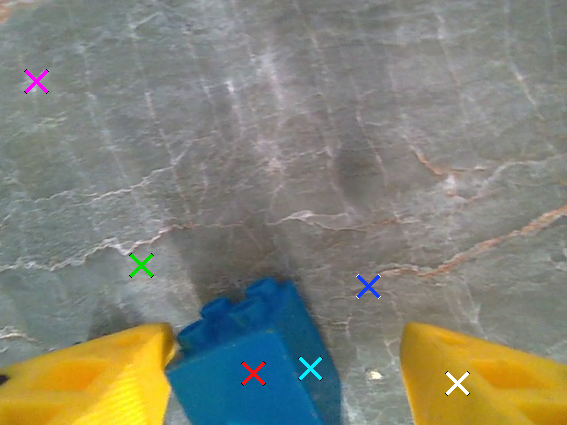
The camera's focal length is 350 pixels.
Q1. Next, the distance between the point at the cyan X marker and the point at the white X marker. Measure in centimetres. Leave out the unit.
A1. 3.7

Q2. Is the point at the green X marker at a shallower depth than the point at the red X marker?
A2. No

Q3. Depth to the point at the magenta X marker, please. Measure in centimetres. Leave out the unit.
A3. 11.3

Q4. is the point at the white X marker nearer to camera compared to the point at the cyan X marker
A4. Yes

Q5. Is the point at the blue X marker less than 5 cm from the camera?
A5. No

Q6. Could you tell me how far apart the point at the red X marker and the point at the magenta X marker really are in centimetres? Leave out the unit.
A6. 11.5

